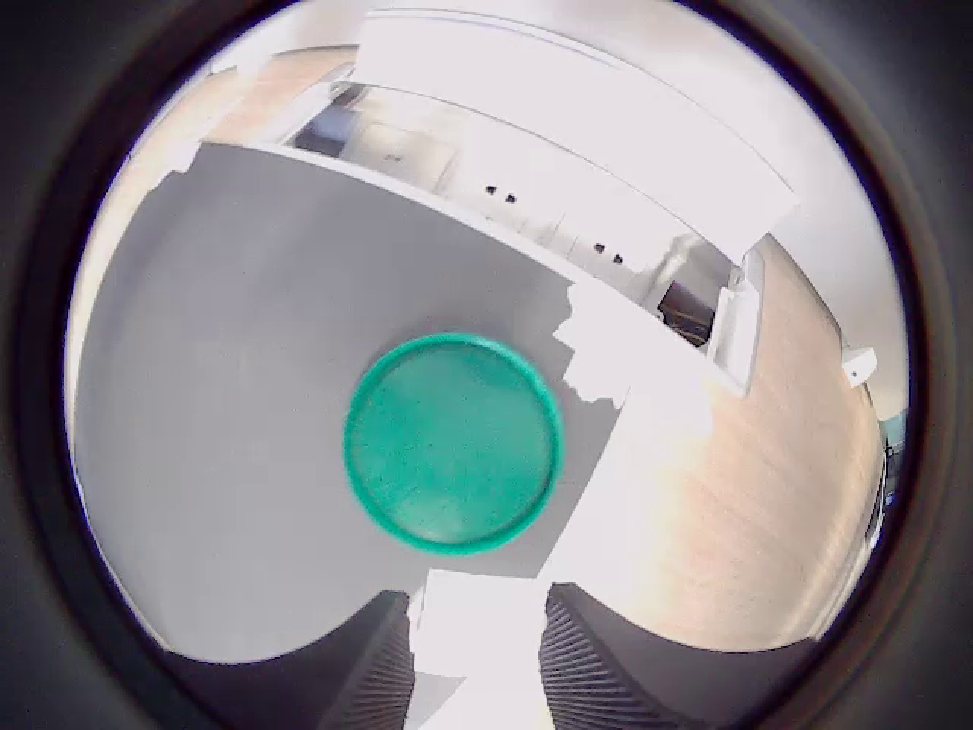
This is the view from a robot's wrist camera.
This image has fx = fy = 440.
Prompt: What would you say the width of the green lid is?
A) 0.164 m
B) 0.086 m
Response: B

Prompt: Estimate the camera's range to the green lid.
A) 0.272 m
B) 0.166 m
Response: B

